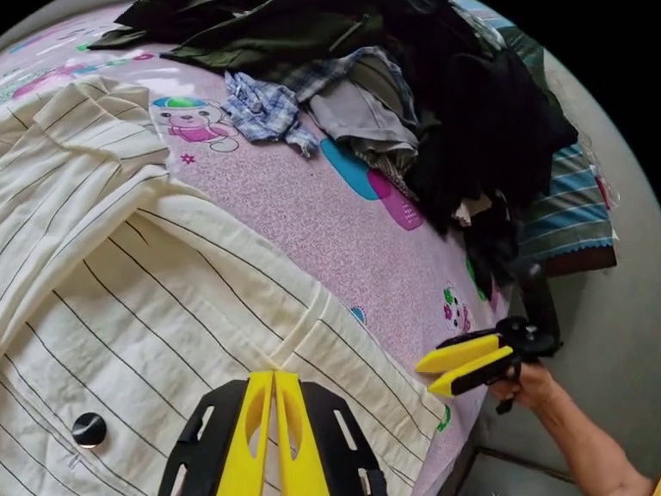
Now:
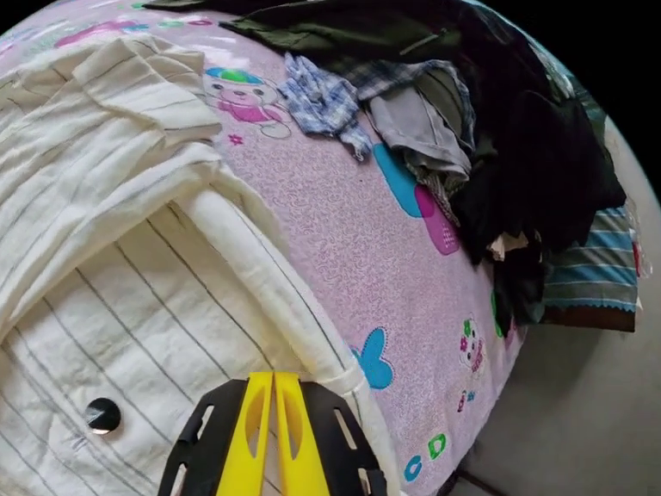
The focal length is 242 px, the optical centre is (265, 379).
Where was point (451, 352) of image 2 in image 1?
[436, 322]
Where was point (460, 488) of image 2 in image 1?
[480, 463]
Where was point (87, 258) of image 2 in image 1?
[62, 280]
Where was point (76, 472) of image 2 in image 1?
[75, 491]
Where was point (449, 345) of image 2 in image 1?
[433, 315]
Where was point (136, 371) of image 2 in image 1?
[116, 382]
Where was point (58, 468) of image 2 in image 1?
[59, 489]
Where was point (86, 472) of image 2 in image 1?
[85, 489]
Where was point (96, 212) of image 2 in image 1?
[69, 237]
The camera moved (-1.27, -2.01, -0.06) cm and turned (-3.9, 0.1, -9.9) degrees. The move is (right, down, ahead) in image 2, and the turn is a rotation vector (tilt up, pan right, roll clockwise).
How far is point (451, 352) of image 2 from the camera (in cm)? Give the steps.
Same point in image 1: (436, 322)
Lens distortion: too large to triangulate
Depth by eye ≈ 31.1 cm
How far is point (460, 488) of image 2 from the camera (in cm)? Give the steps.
Same point in image 1: (480, 463)
Lens distortion: too large to triangulate
Depth by eye ≈ 181.7 cm
